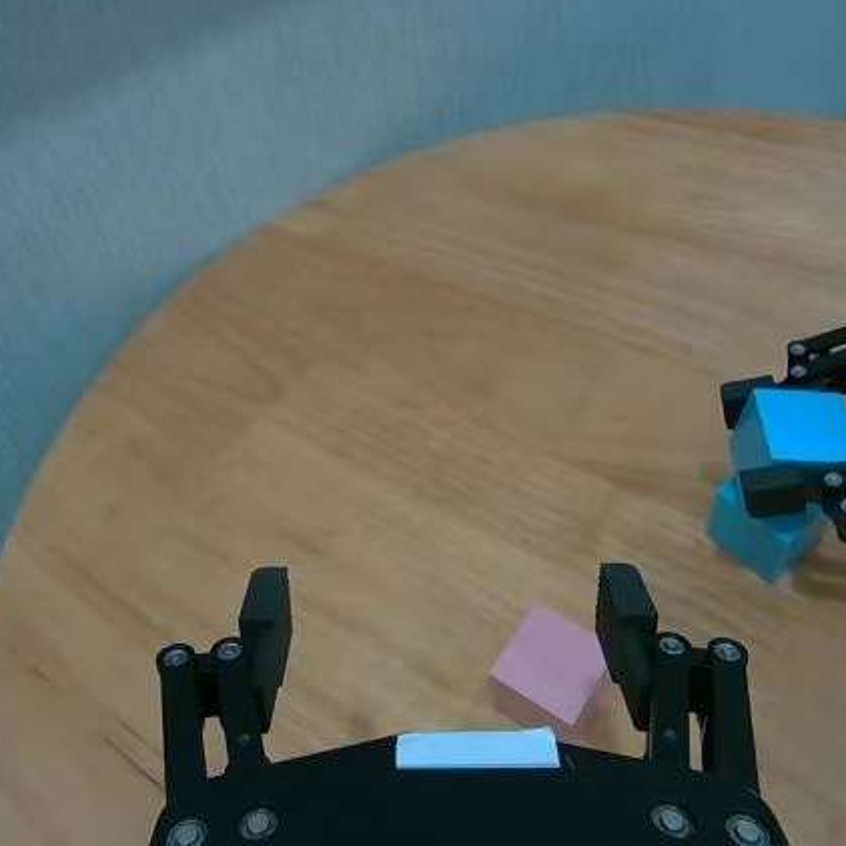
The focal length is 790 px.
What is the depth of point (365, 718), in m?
0.279
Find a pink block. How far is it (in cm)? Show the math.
Location: (548, 676)
Opposite edges: (503, 651), (593, 696)
Size in the image = √((593 − 503)² + (696 − 651)²) = 101 px
Physical size ≈ 3.1 cm
Depth = focal length × physical size / size in the image = 790 × 3.1 / 101 = 24.2 cm
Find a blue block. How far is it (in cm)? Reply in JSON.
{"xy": [788, 426], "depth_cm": 25.7}
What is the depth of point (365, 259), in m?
0.458
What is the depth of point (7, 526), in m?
0.483
